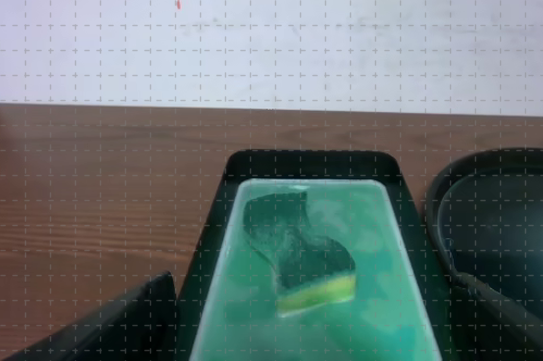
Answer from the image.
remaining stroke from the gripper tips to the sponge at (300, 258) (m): 0.149
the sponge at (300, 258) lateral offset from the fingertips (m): left by 0.009
